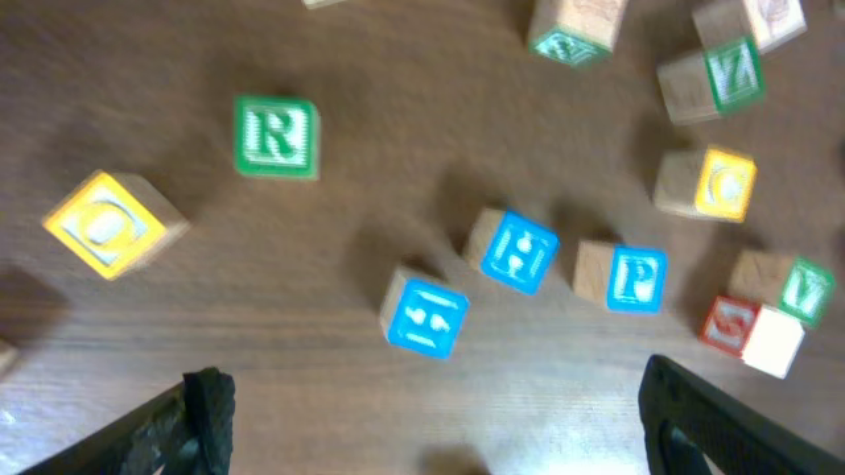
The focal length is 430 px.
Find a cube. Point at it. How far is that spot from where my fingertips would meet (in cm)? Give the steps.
Where the fingertips would meet: at (418, 389), depth ≈ 9.5 cm
Cube: at (115, 222), depth ≈ 16.4 cm
Forward = object depth - fingertip depth = 16.4 - 9.5 = 6.9 cm
Right of the fingertips ≈ -11.8 cm
Down from the fingertips ≈ -4.0 cm
Straight-line distance = √(forward² + right² + down²) = √(6.9² + (-11.8)² + (-4.0)²) = 14.2 cm
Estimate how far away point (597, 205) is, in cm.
23.6
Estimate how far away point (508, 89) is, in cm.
22.0
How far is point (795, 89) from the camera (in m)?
0.253
